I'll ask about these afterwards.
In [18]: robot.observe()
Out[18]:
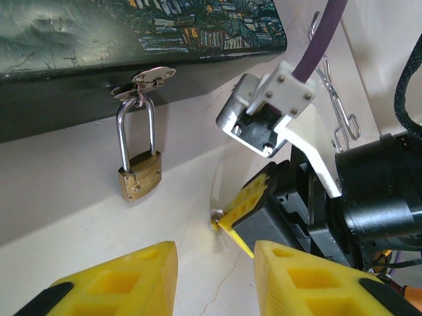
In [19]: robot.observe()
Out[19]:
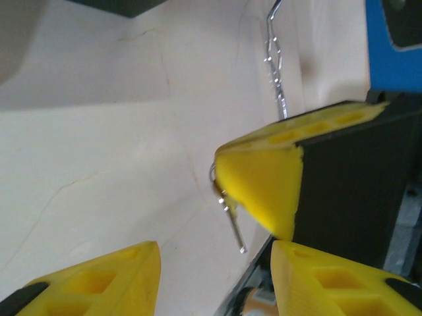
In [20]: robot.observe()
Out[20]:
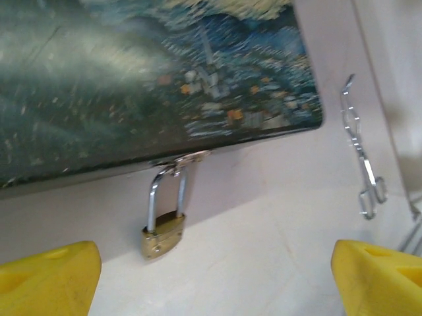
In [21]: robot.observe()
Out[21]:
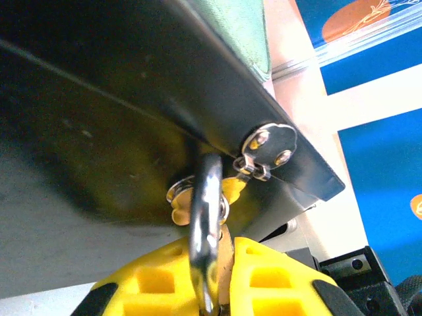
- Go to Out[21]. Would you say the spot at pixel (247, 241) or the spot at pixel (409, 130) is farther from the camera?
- the spot at pixel (409, 130)
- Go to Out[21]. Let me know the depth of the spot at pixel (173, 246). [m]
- 0.084 meters
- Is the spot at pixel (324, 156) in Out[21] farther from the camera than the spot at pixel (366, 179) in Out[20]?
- yes
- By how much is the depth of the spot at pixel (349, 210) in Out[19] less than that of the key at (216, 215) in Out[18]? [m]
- 0.138 meters
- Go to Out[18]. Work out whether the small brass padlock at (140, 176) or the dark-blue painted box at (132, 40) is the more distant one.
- the small brass padlock
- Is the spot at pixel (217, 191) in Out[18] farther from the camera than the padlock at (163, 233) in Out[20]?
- yes
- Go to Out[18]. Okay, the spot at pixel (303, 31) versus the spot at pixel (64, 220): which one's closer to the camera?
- the spot at pixel (64, 220)
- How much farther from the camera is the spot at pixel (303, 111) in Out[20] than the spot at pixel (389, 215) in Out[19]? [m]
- 0.089 meters
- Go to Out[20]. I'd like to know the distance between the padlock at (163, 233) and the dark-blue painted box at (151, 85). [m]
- 0.095 meters
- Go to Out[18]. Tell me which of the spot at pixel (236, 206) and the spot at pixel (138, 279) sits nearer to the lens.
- the spot at pixel (138, 279)
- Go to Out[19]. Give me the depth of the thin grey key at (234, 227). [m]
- 0.245 meters
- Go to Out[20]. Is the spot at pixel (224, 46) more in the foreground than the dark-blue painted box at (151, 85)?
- no
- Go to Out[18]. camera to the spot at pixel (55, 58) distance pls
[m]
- 0.083 meters
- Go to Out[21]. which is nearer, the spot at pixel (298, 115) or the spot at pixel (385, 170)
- the spot at pixel (385, 170)
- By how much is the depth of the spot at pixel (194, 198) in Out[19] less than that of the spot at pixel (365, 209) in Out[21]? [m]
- 0.412 meters
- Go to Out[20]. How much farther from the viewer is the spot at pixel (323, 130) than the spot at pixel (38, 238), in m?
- 0.227 meters
